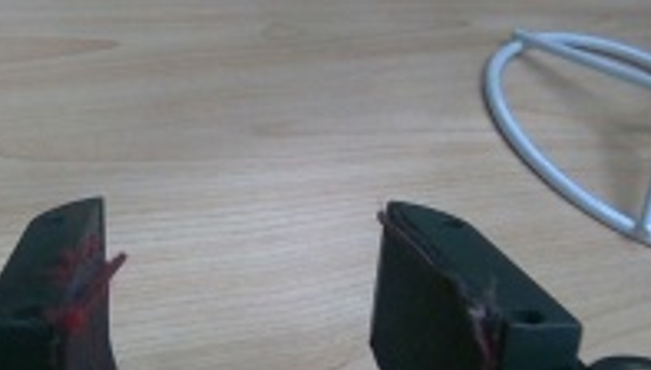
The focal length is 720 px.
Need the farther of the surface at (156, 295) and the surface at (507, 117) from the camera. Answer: The surface at (507, 117) is further.
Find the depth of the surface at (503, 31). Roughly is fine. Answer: That's 0.37 meters.
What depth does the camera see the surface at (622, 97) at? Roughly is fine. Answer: The surface at (622, 97) sits about 0.36 meters away.
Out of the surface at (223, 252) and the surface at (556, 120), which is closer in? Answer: The closer one is the surface at (223, 252).
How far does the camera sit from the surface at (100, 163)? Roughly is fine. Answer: 0.22 meters or so.
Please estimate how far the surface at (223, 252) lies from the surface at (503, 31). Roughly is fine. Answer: It comes to 0.21 meters.
